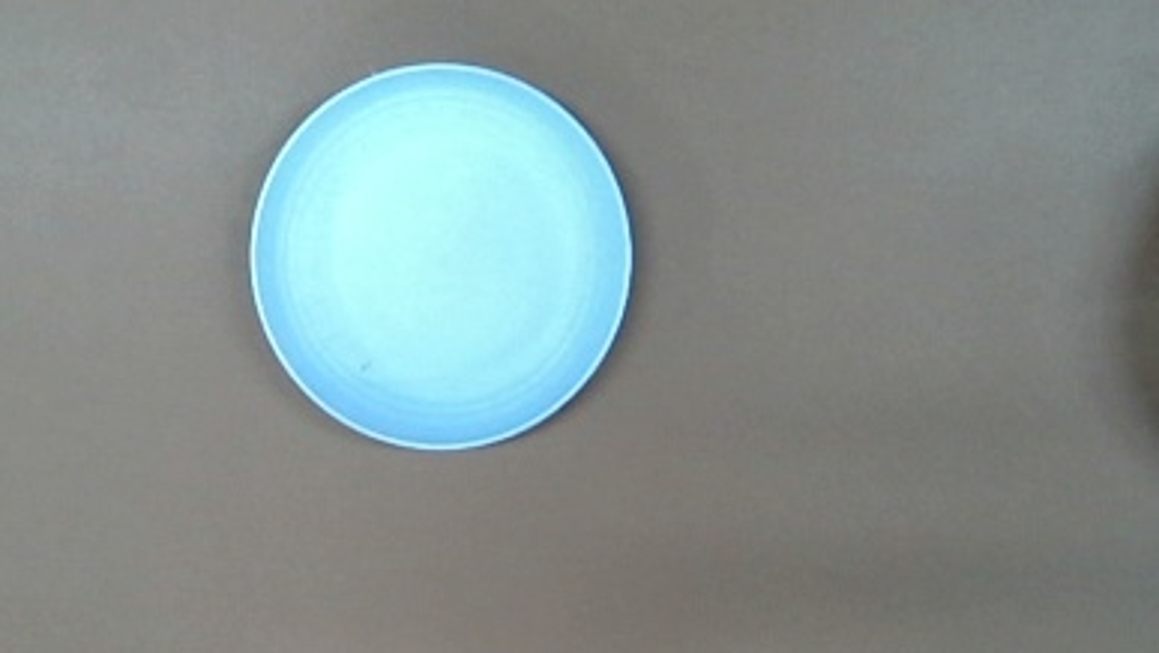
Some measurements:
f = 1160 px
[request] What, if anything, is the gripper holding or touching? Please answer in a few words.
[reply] Nothing visible.
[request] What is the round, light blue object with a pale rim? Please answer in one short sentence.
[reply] It is a plate.
[request] Tell me how wide the blue plate near (444,256) is. Tell me briefly.
[reply] About 7.8 inches.
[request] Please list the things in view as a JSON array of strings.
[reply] ["light blue plate", "grey-brown surface", "dark blurred shape at the right edge"]
